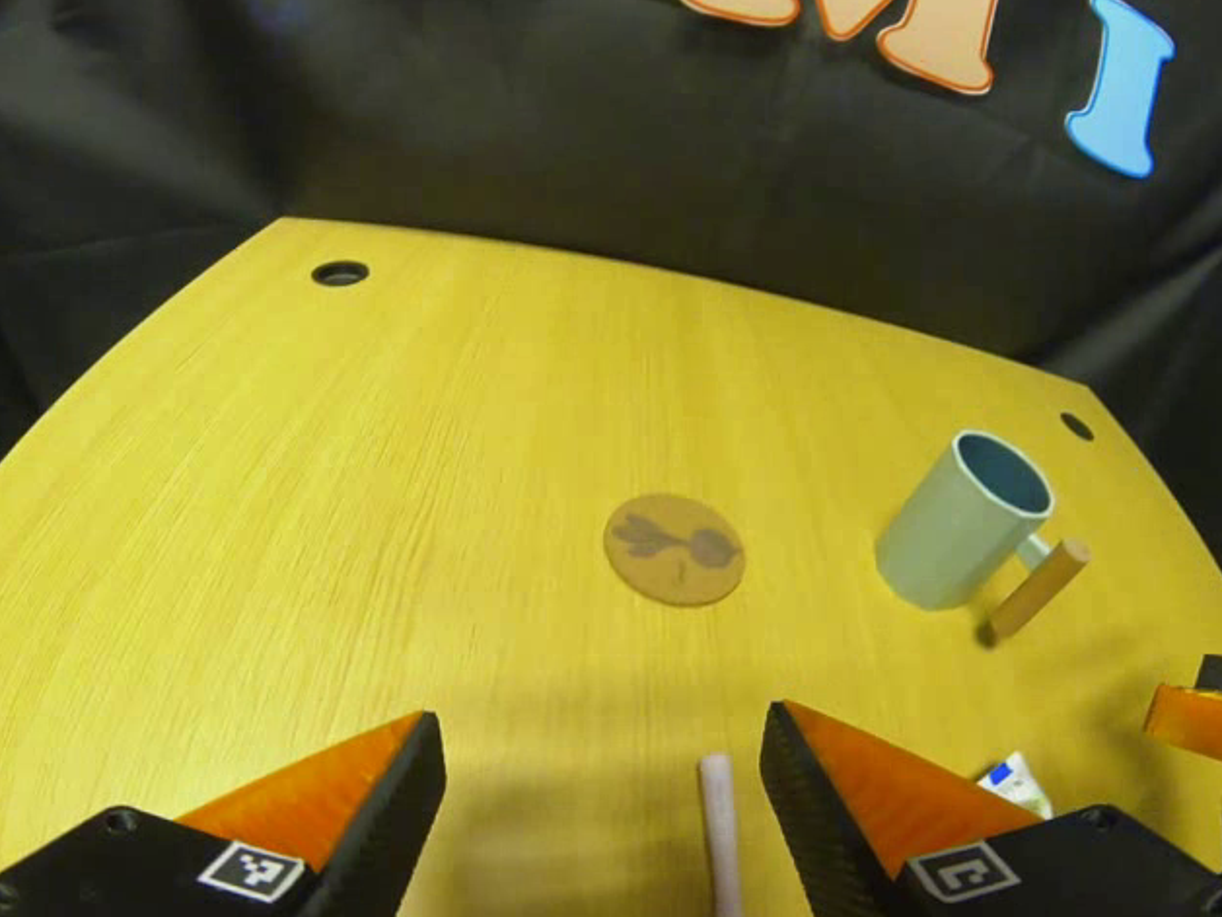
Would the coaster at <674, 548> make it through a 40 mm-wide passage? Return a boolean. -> False
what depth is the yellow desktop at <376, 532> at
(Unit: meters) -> 0.31
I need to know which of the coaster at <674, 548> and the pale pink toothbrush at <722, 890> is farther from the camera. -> coaster
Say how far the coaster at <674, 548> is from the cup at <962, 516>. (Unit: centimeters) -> 16
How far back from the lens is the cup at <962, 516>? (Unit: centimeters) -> 30
